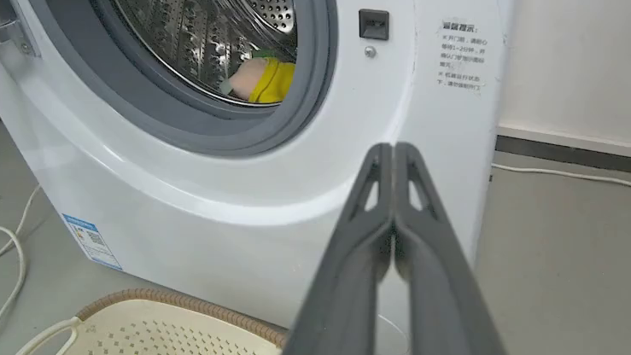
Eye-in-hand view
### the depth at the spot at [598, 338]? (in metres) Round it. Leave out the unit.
0.57

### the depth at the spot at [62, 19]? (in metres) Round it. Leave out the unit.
0.46

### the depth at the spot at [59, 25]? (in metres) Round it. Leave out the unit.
0.46

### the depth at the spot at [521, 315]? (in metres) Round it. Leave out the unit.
0.62

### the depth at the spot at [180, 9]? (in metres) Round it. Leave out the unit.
0.54

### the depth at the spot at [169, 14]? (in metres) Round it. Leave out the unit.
0.54

